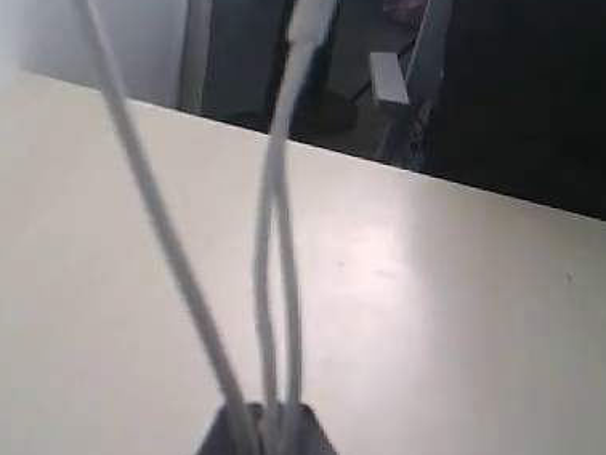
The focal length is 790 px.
Q1. What's the camera depth reading for point 369,109? Tell me briefly.
A1. Depth: 271.7 cm.

Q2. the depth at point 457,72? Tell me briefly.
A2. 101.2 cm from the camera.

Q3. Camera distance of point 260,439? Tell me briefly.
A3. Depth: 10.1 cm.

Q4. Given 200 cm, is point 369,221 nearer the camera than that? Return a boolean.
A4. true

Q5. camera to point 393,40 distance pls
Tell me briefly.
A5. Somewhere near 330.2 cm.

